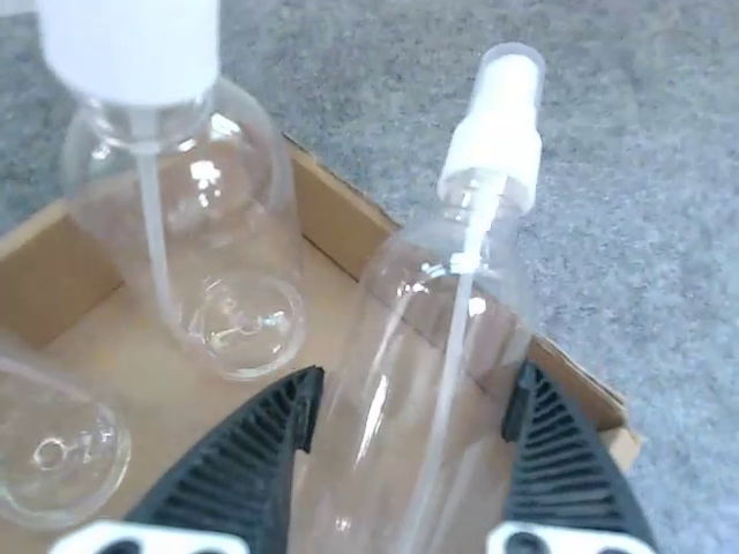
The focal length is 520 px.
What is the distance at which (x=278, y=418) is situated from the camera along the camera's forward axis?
0.345ft

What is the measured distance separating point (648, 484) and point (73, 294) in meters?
0.179

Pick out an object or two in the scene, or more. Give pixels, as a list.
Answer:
- capped bottle (443,289)

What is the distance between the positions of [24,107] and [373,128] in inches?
5.39

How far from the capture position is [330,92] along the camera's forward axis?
21.7 centimetres

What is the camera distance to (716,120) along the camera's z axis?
220mm

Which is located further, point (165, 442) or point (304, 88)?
point (304, 88)

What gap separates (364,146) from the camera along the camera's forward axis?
20.6 cm

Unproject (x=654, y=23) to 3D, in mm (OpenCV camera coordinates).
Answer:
(127, -119, 244)

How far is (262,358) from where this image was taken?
162mm

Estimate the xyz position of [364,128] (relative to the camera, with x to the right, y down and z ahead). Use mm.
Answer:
(-8, -60, 209)

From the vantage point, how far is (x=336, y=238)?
167 millimetres

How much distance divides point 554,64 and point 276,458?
0.679ft

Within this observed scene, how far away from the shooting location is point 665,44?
0.239 m

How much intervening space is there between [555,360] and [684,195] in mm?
118

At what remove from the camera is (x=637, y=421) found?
0.163m

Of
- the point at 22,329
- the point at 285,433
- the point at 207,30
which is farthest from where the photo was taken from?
the point at 22,329

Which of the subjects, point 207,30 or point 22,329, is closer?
point 207,30
